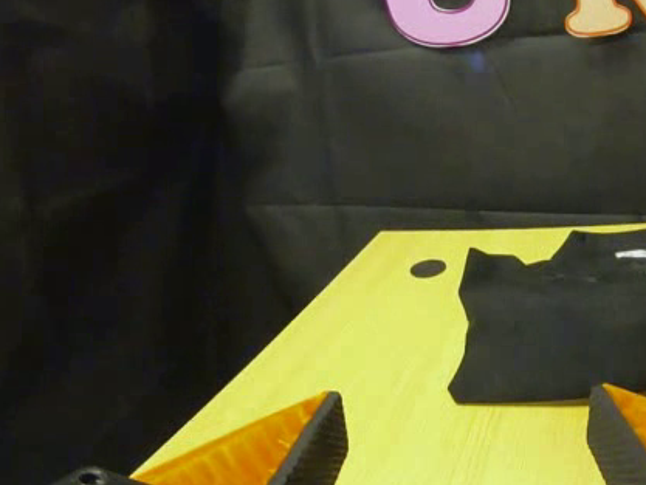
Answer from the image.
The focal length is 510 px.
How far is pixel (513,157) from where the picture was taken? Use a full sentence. The distance between the lens and pixel (513,157) is 0.80 metres.
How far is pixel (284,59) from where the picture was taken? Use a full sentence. The distance between the lens and pixel (284,59) is 0.96 metres.
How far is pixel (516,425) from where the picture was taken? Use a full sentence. The distance between the lens and pixel (516,425) is 0.35 metres.
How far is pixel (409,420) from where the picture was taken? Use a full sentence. The distance between the lens and pixel (409,420) is 0.39 metres.
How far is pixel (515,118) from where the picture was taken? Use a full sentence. The distance between the lens and pixel (515,118) is 0.77 metres.
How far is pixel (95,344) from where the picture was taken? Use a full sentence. The distance between the lens and pixel (95,344) is 0.68 metres.
